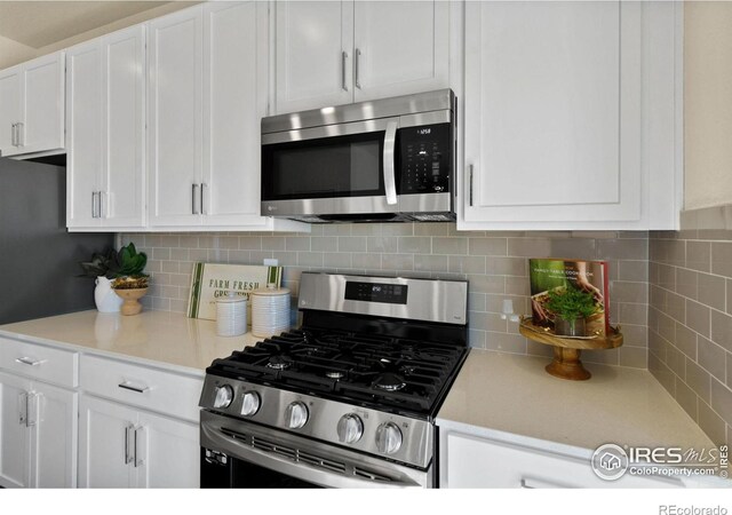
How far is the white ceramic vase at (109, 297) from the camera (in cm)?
226.8
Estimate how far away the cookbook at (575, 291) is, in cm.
128.6
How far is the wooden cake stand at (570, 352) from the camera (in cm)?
125.1
